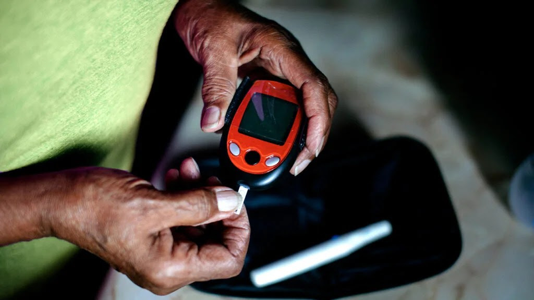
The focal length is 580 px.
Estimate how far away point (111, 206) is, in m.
0.33
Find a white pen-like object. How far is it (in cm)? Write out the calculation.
Position in the image: (318, 254)
Opposite edges: (252, 281), (390, 226)
Span in pixels = sqrt((390 - 252)**2 + (281 - 226)**2) = 149 px
True span ~ 11.9 cm
Depth = focal length * true span / span in pixels = 580 * 11.9 / 149 = 46.3 cm
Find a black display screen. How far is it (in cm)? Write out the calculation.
Position in the image: (268, 118)
Opposite edges: (241, 120), (295, 115)
Span in pixels = sqrt((295 - 241)**2 + (120 - 115)**2) = 54 px
True span ~ 3.9 cm
Depth = focal length * true span / span in pixels = 580 * 3.9 / 54 = 41.9 cm
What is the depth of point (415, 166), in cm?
50.9
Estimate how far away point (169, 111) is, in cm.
57.2
